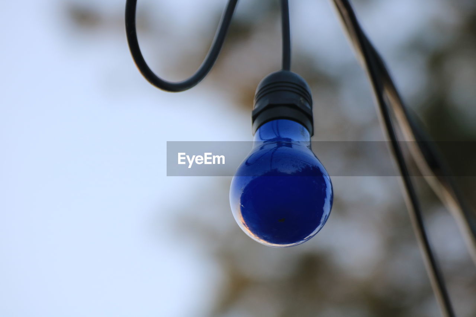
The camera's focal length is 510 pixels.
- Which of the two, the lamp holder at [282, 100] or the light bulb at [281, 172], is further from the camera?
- The lamp holder
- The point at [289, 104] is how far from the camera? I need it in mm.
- 328 mm
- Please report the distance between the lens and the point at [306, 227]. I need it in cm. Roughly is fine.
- 28 cm
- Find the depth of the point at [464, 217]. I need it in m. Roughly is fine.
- 0.33 m
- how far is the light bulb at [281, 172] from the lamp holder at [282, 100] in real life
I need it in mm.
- 67 mm
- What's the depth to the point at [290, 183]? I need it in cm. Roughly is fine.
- 28 cm
